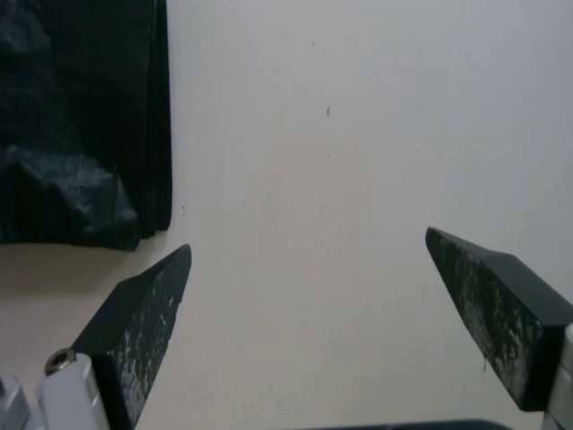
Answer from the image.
Which is the more distant of pixel (x=16, y=327) and pixel (x=503, y=163)? -> Pixel (x=503, y=163)
What depth does the camera see pixel (x=322, y=184) at (m)? -> 0.502 metres
Please compare pixel (x=111, y=183) and pixel (x=545, y=136) and say which is nearer to the camera. -> Pixel (x=111, y=183)
